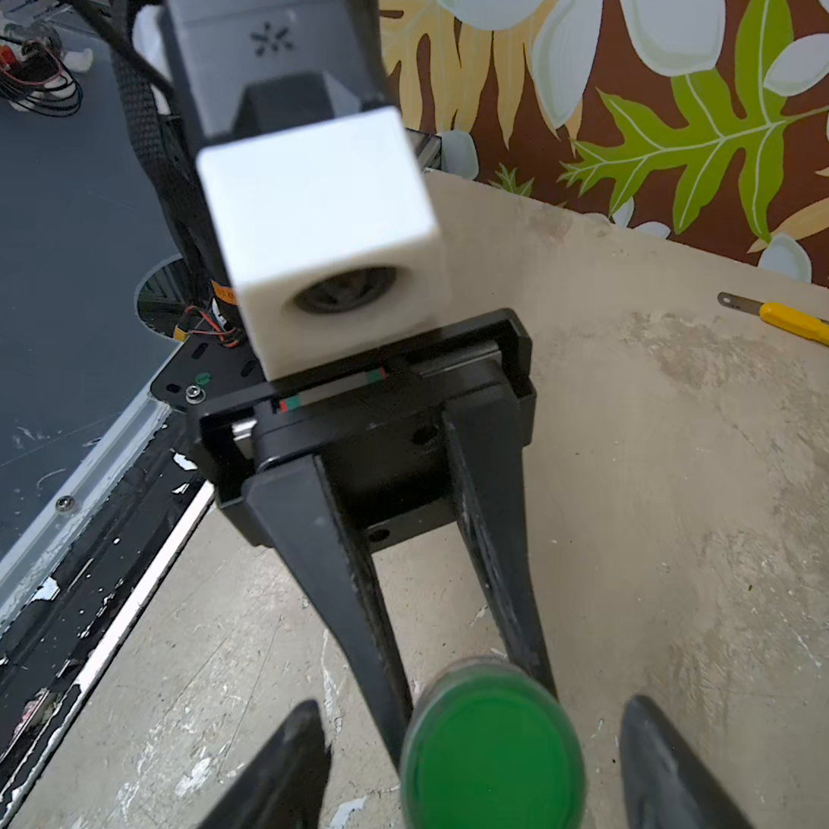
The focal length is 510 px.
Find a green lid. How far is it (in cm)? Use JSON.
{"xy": [491, 748], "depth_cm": 9.1}
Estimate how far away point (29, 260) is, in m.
0.426
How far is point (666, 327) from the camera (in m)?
0.472
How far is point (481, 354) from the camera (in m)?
0.157
